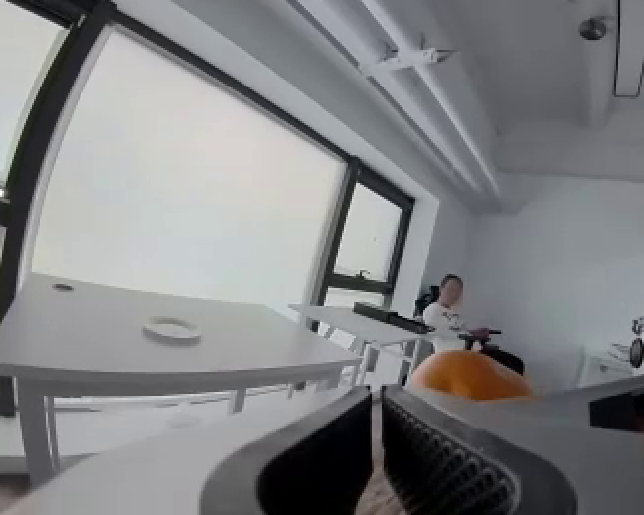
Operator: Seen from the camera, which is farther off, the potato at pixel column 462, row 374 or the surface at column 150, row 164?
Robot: surface at column 150, row 164
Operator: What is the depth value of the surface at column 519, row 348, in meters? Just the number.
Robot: 2.619
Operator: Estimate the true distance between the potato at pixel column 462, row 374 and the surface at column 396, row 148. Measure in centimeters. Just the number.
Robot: 202.5
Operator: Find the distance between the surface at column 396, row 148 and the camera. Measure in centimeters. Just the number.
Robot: 193.4
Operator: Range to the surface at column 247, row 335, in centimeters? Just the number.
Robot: 90.5
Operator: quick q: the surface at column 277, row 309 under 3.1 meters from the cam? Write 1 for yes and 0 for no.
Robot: 1
